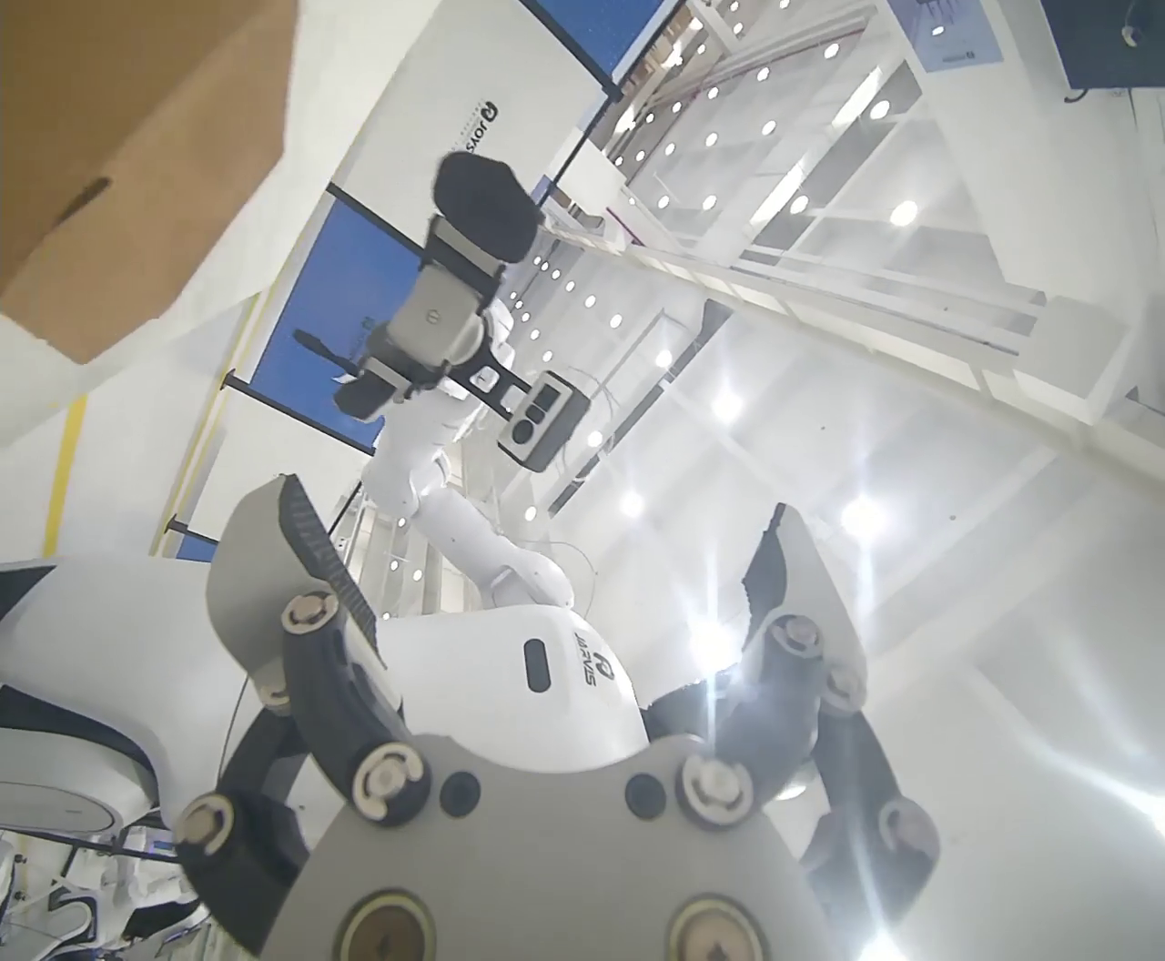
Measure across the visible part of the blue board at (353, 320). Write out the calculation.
Real span ~ 140.1 cm
Edges: (309, 417), (393, 236)
Span in pixels = sqrt((393 - 309)**2 + (417 - 236)**2) = 200 px
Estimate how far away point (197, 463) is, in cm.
318.6
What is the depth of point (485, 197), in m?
0.22
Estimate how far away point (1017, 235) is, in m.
2.57
